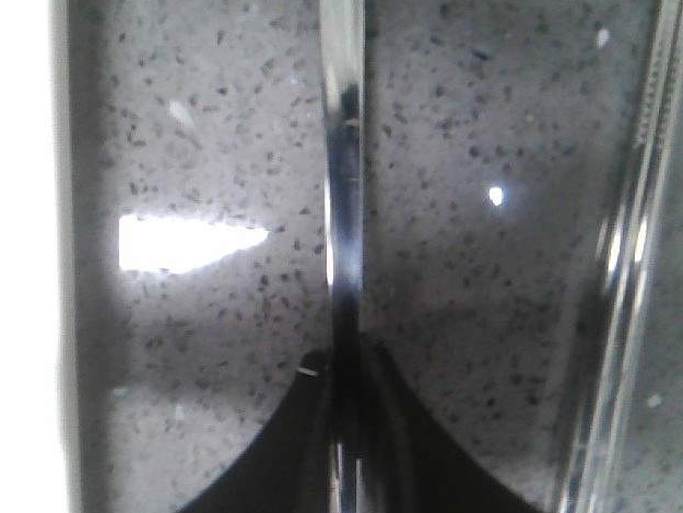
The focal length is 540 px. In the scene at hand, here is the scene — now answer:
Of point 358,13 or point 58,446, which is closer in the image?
point 358,13

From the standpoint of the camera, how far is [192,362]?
124 millimetres

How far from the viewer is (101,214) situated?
11.4cm

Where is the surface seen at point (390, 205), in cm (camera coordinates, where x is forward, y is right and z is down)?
(11.5, 1.1, -1.1)

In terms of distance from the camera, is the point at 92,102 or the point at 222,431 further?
the point at 222,431

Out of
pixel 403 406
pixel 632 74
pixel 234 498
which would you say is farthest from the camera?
pixel 632 74

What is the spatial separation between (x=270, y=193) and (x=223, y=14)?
36 mm

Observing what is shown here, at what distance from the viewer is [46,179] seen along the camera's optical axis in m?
0.11

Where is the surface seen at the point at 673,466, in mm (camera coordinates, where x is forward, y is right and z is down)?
(133, 81, 51)

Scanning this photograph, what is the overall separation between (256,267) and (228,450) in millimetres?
46

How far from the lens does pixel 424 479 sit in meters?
0.07

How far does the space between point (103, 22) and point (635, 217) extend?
11.6 centimetres

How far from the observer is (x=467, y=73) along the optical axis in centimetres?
10.9

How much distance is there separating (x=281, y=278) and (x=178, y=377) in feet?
0.11

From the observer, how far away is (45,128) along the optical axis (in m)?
0.11

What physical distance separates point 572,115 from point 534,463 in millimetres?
82

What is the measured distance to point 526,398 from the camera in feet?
0.42

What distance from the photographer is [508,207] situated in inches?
4.57

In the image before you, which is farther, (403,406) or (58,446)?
(58,446)

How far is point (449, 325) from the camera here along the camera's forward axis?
0.403ft

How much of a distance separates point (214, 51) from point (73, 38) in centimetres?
2.7

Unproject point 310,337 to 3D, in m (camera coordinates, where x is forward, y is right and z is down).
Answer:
(0.121, -0.007, 0.018)

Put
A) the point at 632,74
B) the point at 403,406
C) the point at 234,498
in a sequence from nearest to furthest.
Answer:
the point at 234,498 < the point at 403,406 < the point at 632,74
